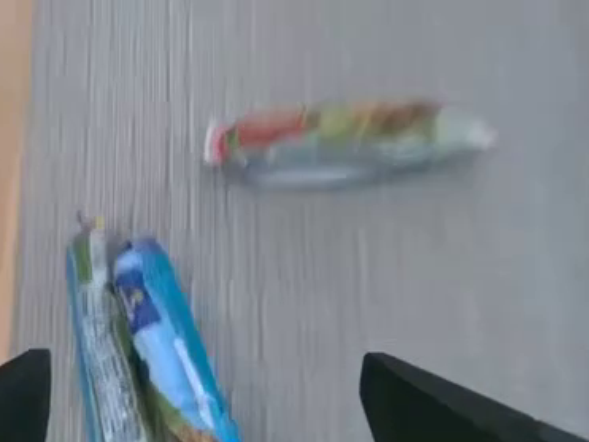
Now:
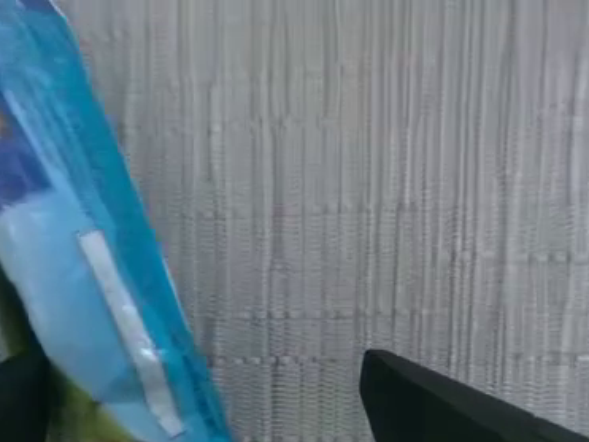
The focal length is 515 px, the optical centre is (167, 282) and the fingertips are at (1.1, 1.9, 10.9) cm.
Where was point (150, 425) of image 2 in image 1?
[200, 421]
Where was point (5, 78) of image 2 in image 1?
[145, 278]
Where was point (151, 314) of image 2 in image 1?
[202, 375]
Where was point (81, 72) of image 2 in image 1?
[173, 276]
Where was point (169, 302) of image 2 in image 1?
[209, 371]
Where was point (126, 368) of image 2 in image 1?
[191, 396]
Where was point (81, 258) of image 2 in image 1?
[174, 350]
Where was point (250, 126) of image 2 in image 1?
[247, 295]
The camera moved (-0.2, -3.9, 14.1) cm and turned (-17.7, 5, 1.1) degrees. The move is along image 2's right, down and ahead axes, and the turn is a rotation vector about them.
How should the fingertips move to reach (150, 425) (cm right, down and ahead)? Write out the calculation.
Match in image 1: (200, 421)
Lens distortion: small
Corrected for the turn = (200, 421) rotated by (17.7, -5, -1.1) degrees = (155, 258)
Disparity in y = 258 - 425 = -167 px
Pixels from centre = 258 - 282 = -24 px
Depth = (focal length × move down - pixels from centre × move ahead) / disparity = (515 × (-3.9) - (-24) × 14.1) / (-167) = (-2008.5 - (-338.4)) / (-167) = -1670.1 / (-167) = 10.0 cm
Right of the camera = (x - centre x) × depth / focal length = (150 - 167) × 10.0 / 515 = -0.3 cm
Down from the camera = (y - centre y) × depth / focal length = (425 - 282) × 10.0 / 515 = 2.8 cm
From the fingertips = (right, down, depth) - fingertips = (-0.3, 2.8, 10.0) - (1.1, 1.9, 10.9) = (-1.4, 0.9, -0.9) cm
Between the fingers? yes
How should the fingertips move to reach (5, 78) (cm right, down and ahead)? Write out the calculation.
Match in image 1: (145, 278)
Lens distortion: small
Corrected for the turn = (145, 278) rotated by (17.7, -5, -1.1) degrees = (95, 113)
Disparity in x = 95 - 5 = 90 px
Pixels from centre = 95 - 167 = -72 px
Depth = (focal length × move right - pixels from centre × move ahead) / disparity = (515 × (-0.2) - (-72) × 14.1) / 90 = (-103 - (-1015.2)) / 90 = 912.2 / 90 = 10.1 cm
Right of the camera = (x - centre x) × depth / focal length = (5 - 167) × 10.1 / 515 = -3.2 cm
Down from the camera = (y - centre y) × depth / focal length = (78 - 282) × 10.1 / 515 = -4.0 cm
From the fingertips = (right, down, depth) - fingertips = (-3.2, -4.0, 10.1) - (1.1, 1.9, 10.9) = (-4.3, -5.9, -0.8) cm
Between the fingers? no
